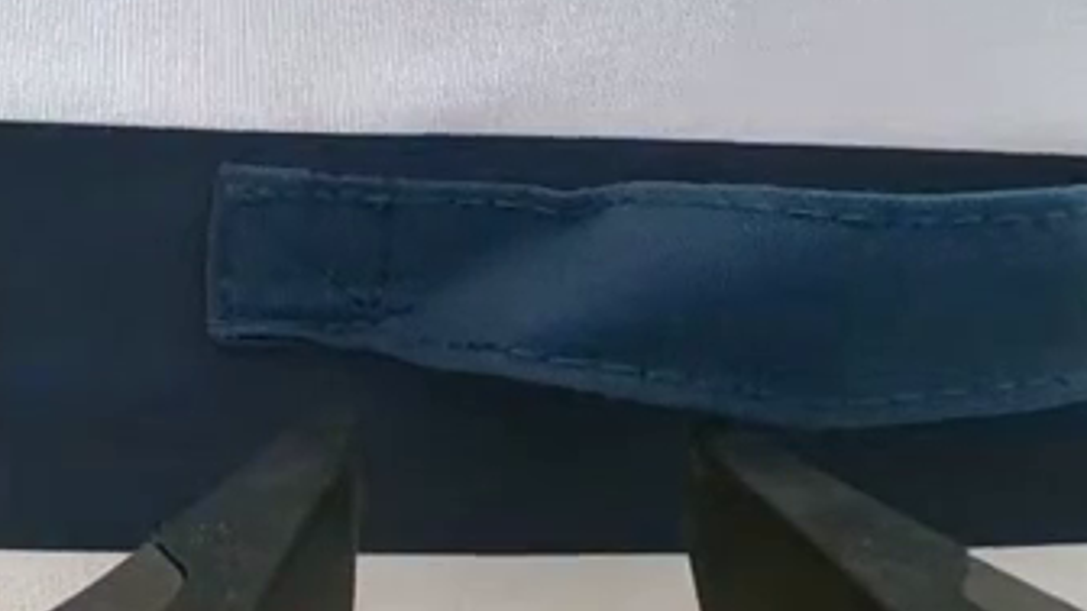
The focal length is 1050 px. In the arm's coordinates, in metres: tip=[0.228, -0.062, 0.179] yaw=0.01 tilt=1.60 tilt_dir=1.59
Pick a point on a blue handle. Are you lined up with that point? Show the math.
Blue handle: at (765, 295)
Going straight down, the gripper lands at: (527, 456)
Offset right in the picture ~ 0.023 m
Offset up in the picture ~ 0.005 m
Picture right, in the arm's axes = (cos(yaw), sin(yaw)) = (cos(0.01), sin(0.01)) = (1.000, 0.010)
Picture up, in the arm's axes = (-sin(yaw), cos(yaw)) = (-0.010, 1.000)
Move = offset right * picture right + offset up * picture up = 0.023 * (1.000, 0.010) + 0.005 * (-0.010, 1.000) = (0.023, 0.005) m
Target = tip + move = (0.228, -0.062) + (0.023, 0.005) = (0.251, -0.057) m
Distance to move = sqrt(0.023**2 + 0.005**2) = 0.024 m
Lined up (within 0.02 m)? 0.024 >= 0.02, so no
